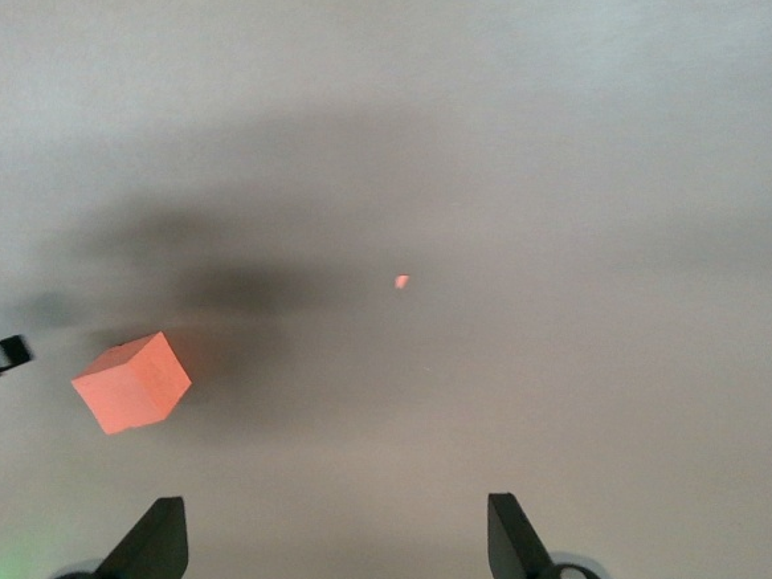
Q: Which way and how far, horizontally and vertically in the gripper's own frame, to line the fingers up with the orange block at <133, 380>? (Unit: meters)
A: 0.179 meters left, 0.022 meters down.
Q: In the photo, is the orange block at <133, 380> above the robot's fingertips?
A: Yes.
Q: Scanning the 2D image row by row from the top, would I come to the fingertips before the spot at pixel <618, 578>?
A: Yes.
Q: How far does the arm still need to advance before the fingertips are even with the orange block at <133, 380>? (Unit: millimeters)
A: 248 millimeters.
